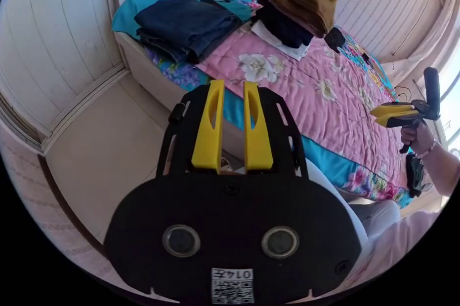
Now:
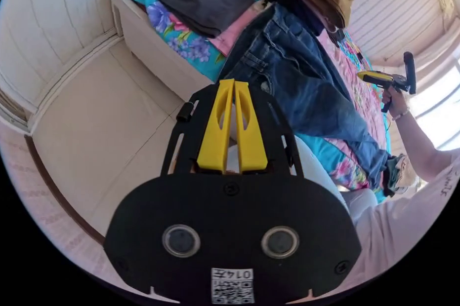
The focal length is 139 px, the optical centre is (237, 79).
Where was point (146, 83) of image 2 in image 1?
[155, 112]
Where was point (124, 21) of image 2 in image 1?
[128, 56]
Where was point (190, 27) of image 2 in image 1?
[180, 56]
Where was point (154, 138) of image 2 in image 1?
hidden
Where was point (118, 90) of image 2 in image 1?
[128, 119]
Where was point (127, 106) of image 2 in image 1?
[137, 134]
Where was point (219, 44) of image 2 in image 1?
[205, 68]
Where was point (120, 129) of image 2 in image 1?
[131, 155]
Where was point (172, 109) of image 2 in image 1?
hidden
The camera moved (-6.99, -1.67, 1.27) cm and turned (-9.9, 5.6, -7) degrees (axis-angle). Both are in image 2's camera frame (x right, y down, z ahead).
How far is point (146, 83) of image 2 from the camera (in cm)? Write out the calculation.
Same point in image 1: (155, 112)
Lens distortion: too large to triangulate
Depth by eye ≈ 72.6 cm
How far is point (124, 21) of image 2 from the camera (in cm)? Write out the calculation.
Same point in image 1: (128, 56)
Lens distortion: too large to triangulate
Depth by eye ≈ 45.6 cm
